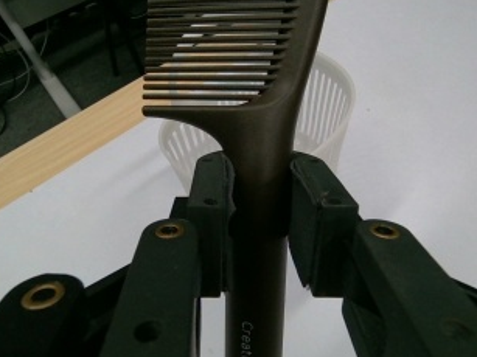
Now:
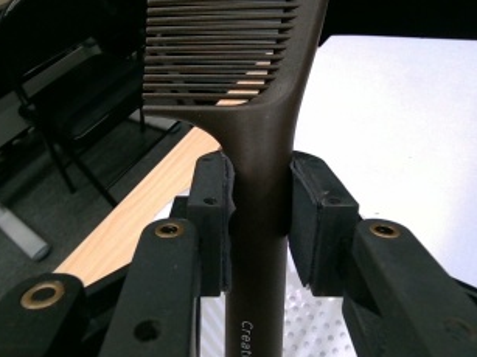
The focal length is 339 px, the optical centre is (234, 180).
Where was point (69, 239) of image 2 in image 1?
hidden
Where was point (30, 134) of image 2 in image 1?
[87, 9]
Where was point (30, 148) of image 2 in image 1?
[84, 24]
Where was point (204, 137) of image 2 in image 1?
hidden
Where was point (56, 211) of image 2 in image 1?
[98, 89]
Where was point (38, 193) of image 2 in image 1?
[84, 68]
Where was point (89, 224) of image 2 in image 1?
hidden
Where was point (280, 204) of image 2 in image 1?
on the gripper
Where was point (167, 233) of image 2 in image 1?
on the gripper
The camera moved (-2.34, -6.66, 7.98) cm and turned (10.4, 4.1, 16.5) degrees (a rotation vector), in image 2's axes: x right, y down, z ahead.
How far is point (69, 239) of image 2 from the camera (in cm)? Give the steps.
In image 1: hidden, so can't triangulate
Depth by eye ≈ 128.4 cm
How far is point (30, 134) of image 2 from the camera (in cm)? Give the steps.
In image 1: (87, 9)
Lens distortion: small
With the camera's turn undone = (87, 9) rotated by (-10.4, -4.1, -16.5) degrees = (34, 124)
Parallax in y = 124 − 134 = -10 px
Pixels from centre = 124 − 180 = -56 px
Depth = (focal length × move down − pixels from centre × move ahead) / parallax = (339 × (-6.66) − (-56) × 7.98) / (-10) = (-2257.74 − (-446.88)) / (-10) = -1810.86 / (-10) = 181.1 cm
